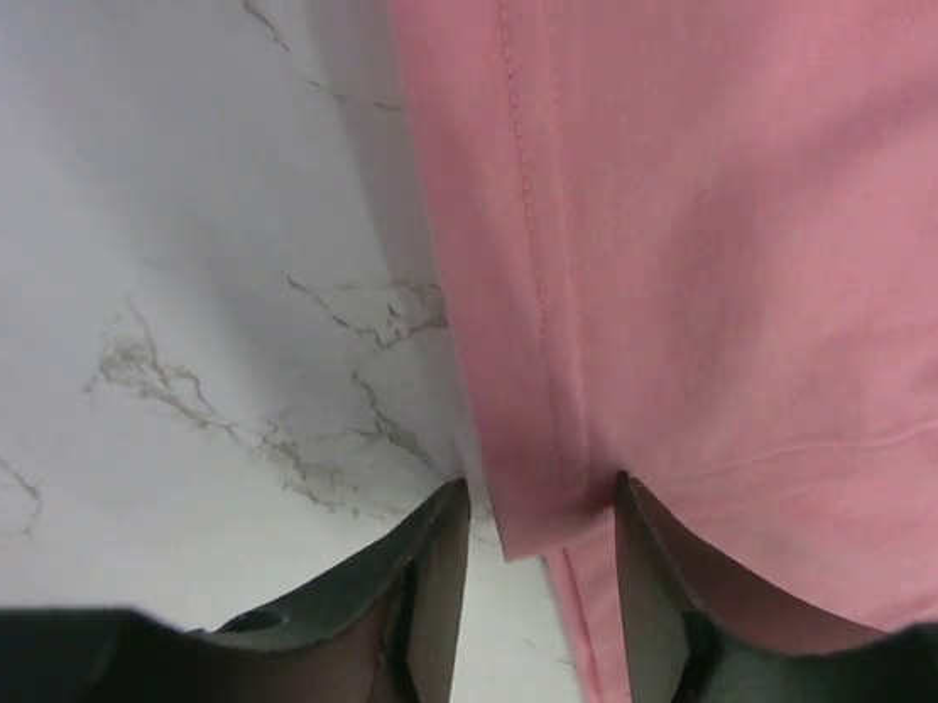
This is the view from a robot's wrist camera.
### Looking at the gripper, is the pink cloth at pixel (756, 244) off to its left or its right?
Right.

### Looking down the gripper's axis, how far ahead of the tips is the pink cloth at pixel (756, 244)?
2.7 centimeters.

